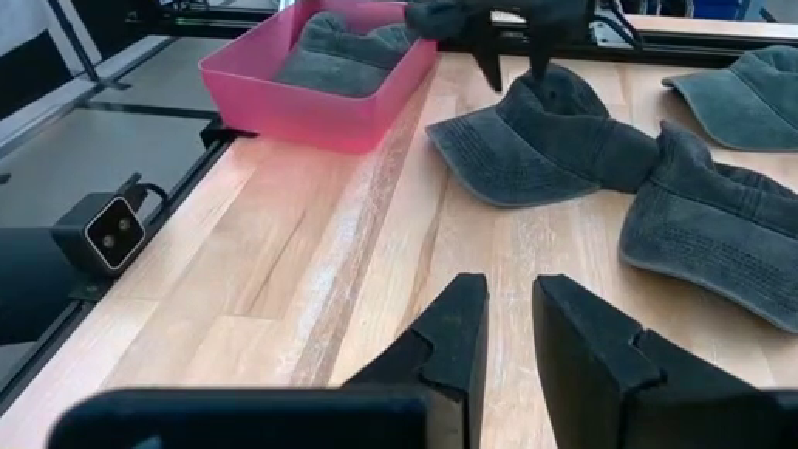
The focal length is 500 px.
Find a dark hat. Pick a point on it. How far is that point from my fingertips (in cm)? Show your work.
Where the fingertips would meet: at (508, 284), depth ~ 10.9 cm
Dark hat: at (535, 150), depth ~ 45.7 cm
Forward = object depth - fingertip depth = 45.7 - 10.9 = 34.8 cm
Right of the fingertips ~ 5.9 cm
Down from the fingertips ~ -6.2 cm
Total distance = sqrt(forward**2 + right**2 + down**2) = sqrt(34.8**2 + 5.9**2 + (-6.2)**2) = 35.8 cm
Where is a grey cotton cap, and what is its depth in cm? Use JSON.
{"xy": [339, 64], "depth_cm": 59.1}
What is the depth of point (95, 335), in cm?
33.6
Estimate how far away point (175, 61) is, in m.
2.620
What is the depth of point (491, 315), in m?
0.352
